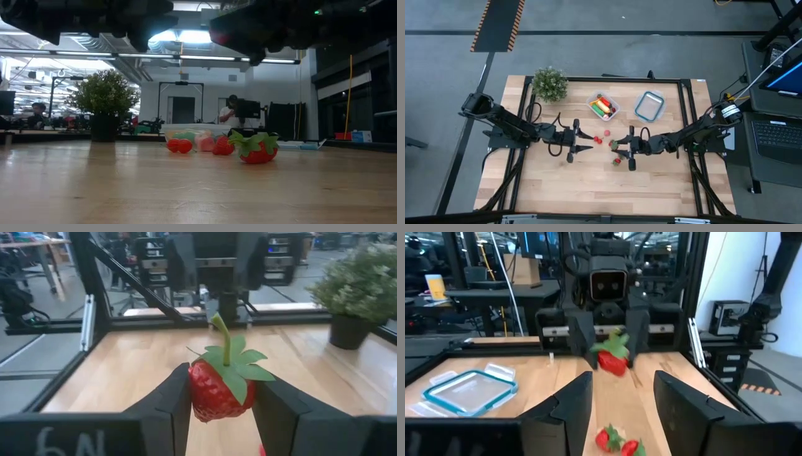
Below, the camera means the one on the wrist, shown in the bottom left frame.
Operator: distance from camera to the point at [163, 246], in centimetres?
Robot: 22.1 centimetres
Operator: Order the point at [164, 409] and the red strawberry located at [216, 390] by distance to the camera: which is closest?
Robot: the point at [164, 409]
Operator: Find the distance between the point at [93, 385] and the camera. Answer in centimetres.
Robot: 38.1 centimetres
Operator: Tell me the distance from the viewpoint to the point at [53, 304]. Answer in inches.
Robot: 123.6 inches
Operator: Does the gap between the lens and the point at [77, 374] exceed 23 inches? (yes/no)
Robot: no
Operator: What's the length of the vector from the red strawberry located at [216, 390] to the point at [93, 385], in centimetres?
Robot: 36.5 centimetres
